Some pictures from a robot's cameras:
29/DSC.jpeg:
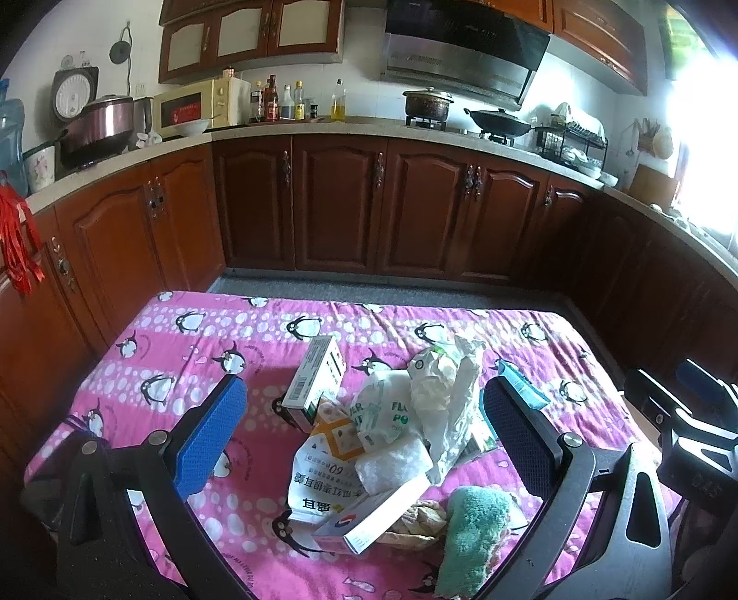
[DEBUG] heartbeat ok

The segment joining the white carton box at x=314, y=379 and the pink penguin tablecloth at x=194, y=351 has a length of 0.204 metres.
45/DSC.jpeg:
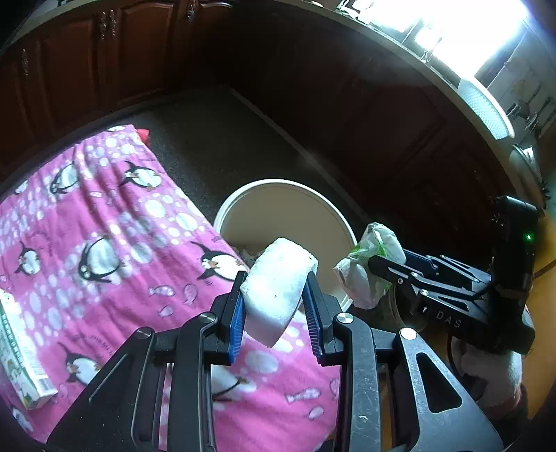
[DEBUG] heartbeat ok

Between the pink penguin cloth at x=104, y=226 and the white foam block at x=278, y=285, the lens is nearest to the white foam block.
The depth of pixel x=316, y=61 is 0.762 metres.
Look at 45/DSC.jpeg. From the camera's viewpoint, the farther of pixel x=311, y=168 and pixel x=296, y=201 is pixel x=311, y=168.
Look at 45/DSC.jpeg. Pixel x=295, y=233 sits 0.500 metres from the camera.
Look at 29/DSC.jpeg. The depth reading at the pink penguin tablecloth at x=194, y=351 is 0.346 metres.
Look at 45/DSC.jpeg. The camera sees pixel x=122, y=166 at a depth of 0.204 metres.
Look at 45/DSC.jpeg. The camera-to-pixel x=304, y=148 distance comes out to 1.116 metres.
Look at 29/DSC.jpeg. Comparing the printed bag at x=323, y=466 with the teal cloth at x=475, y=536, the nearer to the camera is the teal cloth.
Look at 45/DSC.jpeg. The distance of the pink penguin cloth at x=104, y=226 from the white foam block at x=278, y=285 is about 0.191 metres.
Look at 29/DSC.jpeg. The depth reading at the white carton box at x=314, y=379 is 0.274 metres.
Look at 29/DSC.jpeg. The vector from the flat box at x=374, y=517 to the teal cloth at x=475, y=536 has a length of 0.087 metres.
